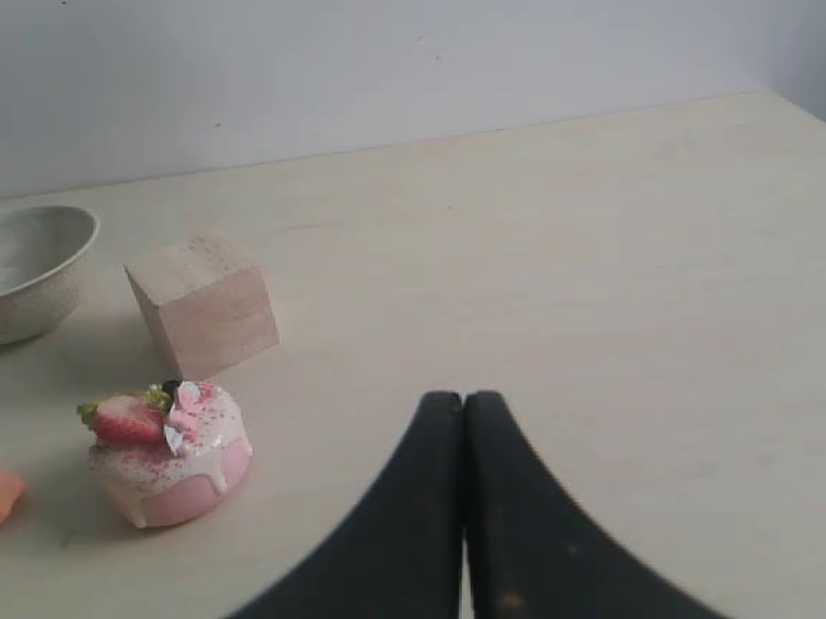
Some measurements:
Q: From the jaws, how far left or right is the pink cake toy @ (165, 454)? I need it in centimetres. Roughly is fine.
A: About 13 centimetres left, I think.
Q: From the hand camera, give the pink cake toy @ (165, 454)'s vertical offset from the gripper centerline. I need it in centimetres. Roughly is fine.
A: The pink cake toy @ (165, 454) is 12 centimetres down.
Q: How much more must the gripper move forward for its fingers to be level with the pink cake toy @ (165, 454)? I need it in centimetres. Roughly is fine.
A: About 16 centimetres along the axis.
